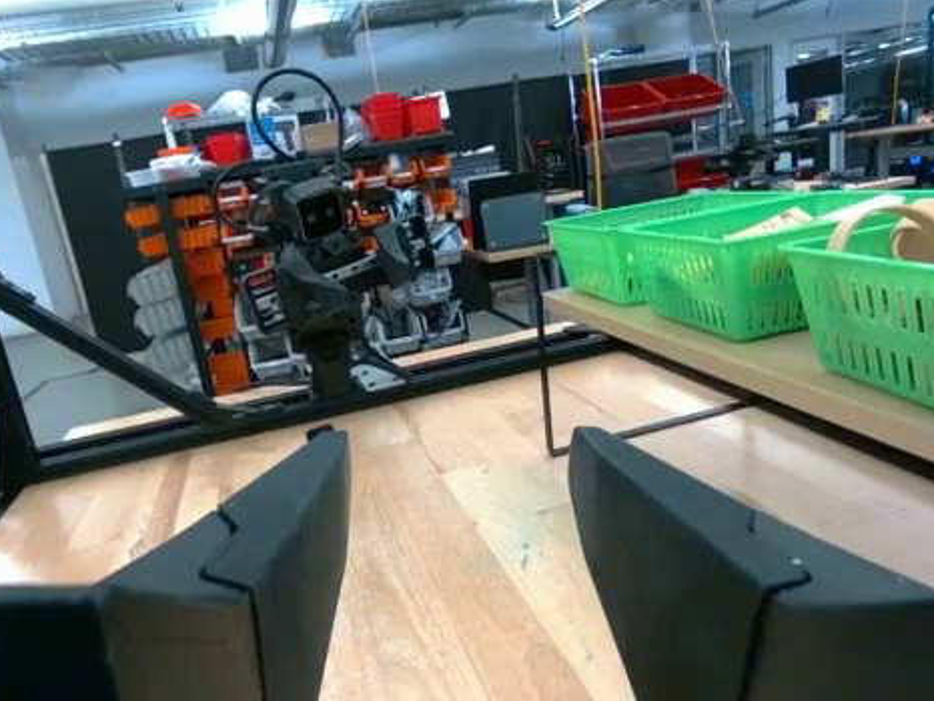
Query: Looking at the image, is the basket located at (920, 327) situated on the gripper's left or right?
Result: right
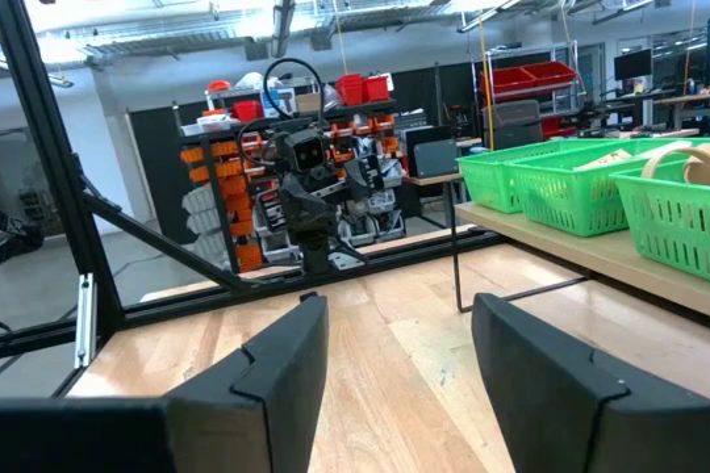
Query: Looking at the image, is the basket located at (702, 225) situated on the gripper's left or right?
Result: right
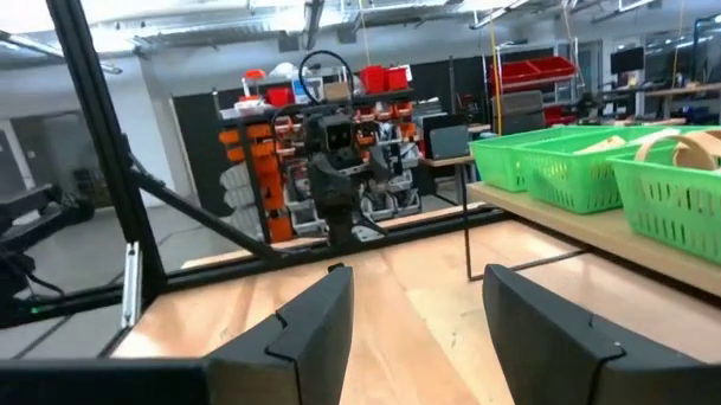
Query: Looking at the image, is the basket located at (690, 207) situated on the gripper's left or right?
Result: right
